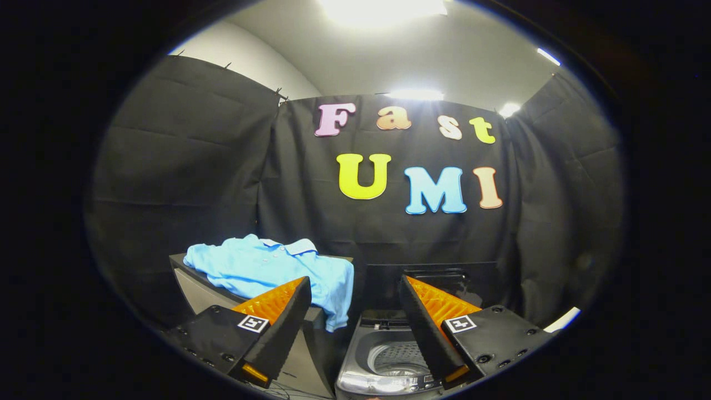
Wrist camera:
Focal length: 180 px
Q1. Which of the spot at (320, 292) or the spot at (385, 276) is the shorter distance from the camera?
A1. spot at (320, 292)

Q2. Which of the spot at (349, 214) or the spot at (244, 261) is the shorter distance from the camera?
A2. spot at (244, 261)

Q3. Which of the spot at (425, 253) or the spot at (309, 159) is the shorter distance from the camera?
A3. spot at (425, 253)

